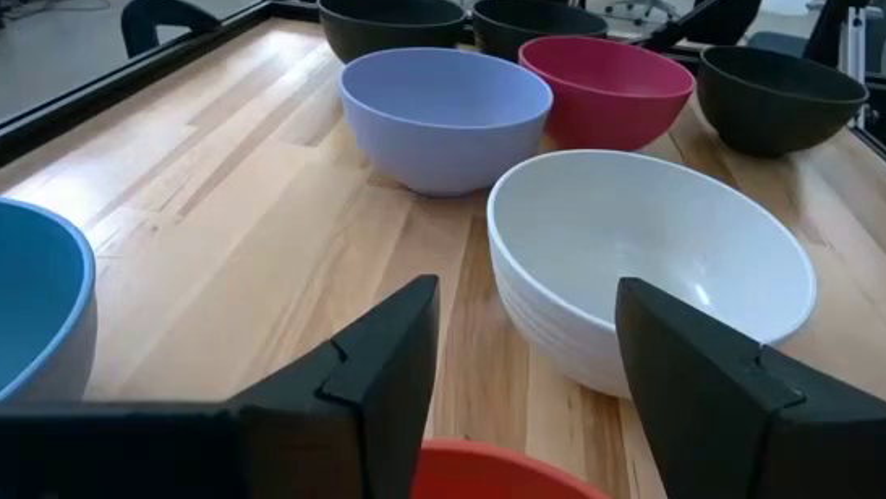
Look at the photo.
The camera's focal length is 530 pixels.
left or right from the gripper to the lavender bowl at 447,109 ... left
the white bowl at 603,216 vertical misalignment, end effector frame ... 0.056 m down
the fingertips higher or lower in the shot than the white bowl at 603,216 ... lower
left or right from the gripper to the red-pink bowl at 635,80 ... right
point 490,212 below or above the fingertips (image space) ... above
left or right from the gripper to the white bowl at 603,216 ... right
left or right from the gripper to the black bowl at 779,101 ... right
